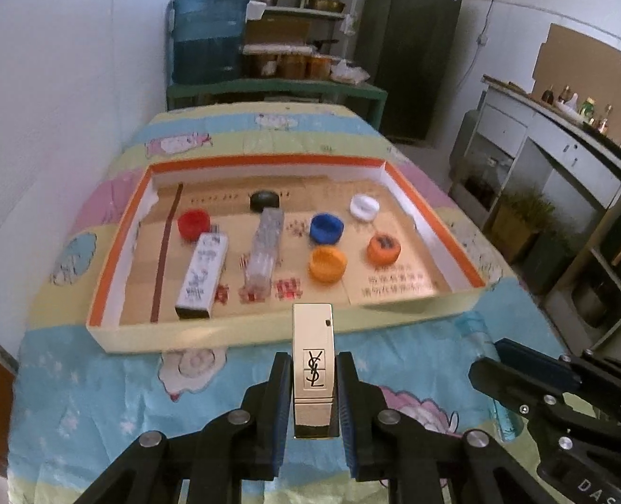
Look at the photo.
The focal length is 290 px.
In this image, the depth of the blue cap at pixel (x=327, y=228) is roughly 26.9 cm.
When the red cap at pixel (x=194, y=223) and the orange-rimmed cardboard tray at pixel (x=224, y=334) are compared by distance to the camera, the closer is the orange-rimmed cardboard tray.
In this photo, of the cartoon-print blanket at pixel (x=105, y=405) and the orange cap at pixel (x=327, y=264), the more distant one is the orange cap.
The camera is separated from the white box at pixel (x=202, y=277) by 20.3 cm.
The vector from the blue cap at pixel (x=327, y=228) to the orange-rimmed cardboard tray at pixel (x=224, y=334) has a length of 14.2 cm.
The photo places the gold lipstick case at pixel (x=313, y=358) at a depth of 11.4 cm.
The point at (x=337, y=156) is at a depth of 35.1 cm.
